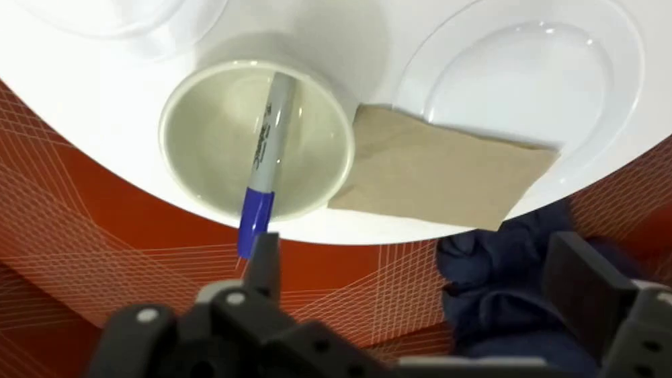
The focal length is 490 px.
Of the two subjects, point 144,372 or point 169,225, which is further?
point 169,225

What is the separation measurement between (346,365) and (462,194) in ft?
1.184

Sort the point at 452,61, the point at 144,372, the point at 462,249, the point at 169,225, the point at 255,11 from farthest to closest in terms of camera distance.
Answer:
1. the point at 462,249
2. the point at 169,225
3. the point at 452,61
4. the point at 255,11
5. the point at 144,372

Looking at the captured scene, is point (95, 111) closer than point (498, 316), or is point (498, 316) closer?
point (95, 111)

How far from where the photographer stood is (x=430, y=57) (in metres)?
0.357

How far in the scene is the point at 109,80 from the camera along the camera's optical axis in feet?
1.146

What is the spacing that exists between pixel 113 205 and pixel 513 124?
57.8 centimetres

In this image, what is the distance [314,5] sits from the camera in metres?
0.332

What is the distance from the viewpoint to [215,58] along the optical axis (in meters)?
0.352

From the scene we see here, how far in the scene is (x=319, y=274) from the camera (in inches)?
34.66

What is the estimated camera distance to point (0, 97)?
1.998 feet

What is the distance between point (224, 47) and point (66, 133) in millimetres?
139

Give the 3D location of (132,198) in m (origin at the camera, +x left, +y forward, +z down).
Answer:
(0.299, 0.715, 0.013)

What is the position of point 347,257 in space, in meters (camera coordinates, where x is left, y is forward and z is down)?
(-0.019, 0.859, 0.119)

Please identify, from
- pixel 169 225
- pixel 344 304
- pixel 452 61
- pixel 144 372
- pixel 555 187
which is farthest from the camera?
pixel 344 304

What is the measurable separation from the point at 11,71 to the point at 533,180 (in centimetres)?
40.3

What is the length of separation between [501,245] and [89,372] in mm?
816

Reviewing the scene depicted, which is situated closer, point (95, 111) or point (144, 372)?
point (144, 372)

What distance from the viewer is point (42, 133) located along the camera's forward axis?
0.641m

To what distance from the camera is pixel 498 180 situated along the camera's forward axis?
417 millimetres

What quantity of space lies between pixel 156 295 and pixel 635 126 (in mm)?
761

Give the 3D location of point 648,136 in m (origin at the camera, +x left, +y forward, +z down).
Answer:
(-0.257, 0.416, -0.043)

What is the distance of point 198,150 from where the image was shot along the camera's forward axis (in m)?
0.340
